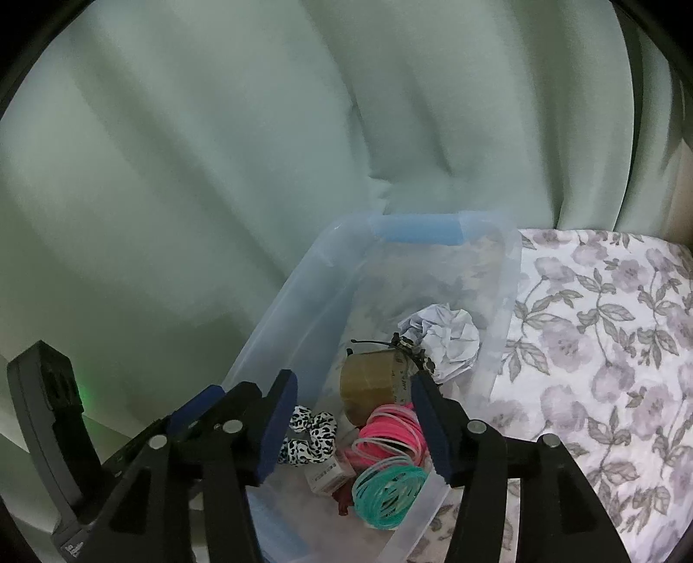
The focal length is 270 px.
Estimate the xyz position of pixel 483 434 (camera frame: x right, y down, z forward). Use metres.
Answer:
(0.039, 0.038, 0.065)

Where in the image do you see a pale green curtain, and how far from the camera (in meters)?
(260,130), 0.264 meters

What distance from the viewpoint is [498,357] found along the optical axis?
0.133 meters

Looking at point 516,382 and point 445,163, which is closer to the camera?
point 516,382

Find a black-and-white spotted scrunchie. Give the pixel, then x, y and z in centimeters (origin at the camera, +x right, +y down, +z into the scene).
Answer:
[313, 439], at (-3.7, 13.0, 23.2)

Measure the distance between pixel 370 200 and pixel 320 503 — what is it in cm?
46.3

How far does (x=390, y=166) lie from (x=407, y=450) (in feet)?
1.228

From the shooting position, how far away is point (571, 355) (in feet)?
0.742

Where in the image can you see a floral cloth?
[606, 346]

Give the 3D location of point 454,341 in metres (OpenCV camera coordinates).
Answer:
(0.109, 0.038, 0.266)

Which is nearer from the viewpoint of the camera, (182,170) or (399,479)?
(399,479)

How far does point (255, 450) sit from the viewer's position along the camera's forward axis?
0.070 meters

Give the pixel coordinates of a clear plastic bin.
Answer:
(302, 276)

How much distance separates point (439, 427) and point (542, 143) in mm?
366

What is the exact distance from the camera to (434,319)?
27.6 centimetres

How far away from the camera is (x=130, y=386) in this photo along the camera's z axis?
209mm

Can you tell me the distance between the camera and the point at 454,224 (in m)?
0.215

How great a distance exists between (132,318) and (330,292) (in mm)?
236

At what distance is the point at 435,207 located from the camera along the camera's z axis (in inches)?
15.10

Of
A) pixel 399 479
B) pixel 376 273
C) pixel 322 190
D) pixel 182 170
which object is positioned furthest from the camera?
pixel 376 273

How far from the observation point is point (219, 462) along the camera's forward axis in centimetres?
6.1

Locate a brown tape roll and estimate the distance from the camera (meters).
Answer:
(372, 380), 0.248 meters
